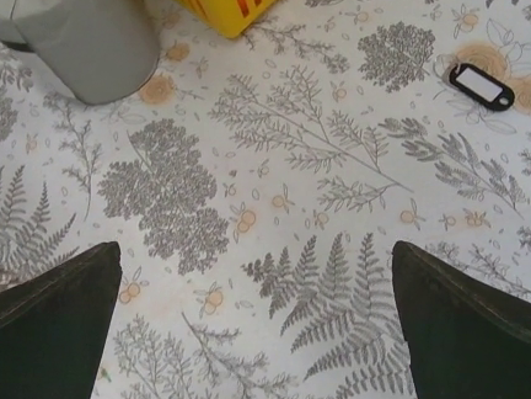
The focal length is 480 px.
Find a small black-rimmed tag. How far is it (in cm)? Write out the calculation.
Pixel: (483, 88)
Edge pixels: (452, 69), (511, 106)
Span in the image = √((511 - 452)² + (106 - 69)²) = 70 px
Real span ≈ 4.8 cm
Distance from the camera = focal length · real span / span in the image = 480 · 4.8 / 70 = 32.9 cm
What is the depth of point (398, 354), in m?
0.292
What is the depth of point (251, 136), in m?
0.368
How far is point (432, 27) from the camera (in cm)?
37.1
